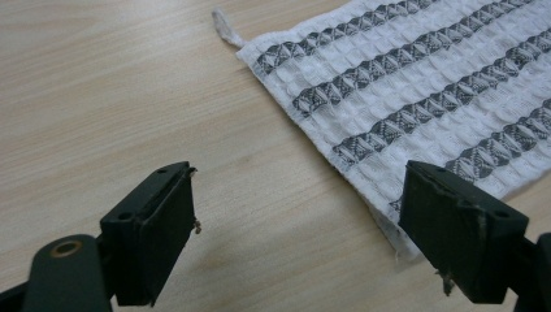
estimated 3D distance, pixel [95, 44] to pixel [89, 146] = 2.6 inches
pixel [42, 226] z-depth = 4.5 inches
viewer distance to pixel [66, 232] = 4.5 inches
